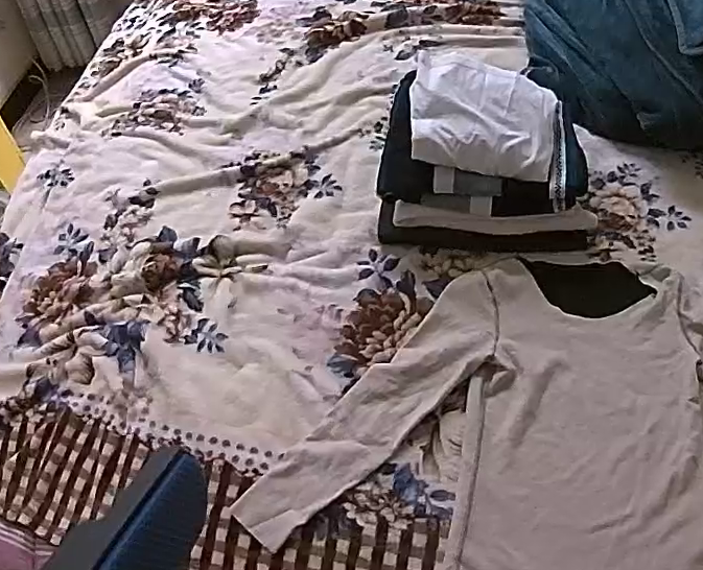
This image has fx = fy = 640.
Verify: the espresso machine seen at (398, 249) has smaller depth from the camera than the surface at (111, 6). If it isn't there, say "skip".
skip
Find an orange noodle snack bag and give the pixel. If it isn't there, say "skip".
skip
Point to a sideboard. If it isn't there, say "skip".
skip
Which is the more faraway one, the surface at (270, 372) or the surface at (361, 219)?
The surface at (361, 219)
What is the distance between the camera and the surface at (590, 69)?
37.2 in
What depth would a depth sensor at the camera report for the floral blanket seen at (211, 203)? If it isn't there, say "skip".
41.6 in
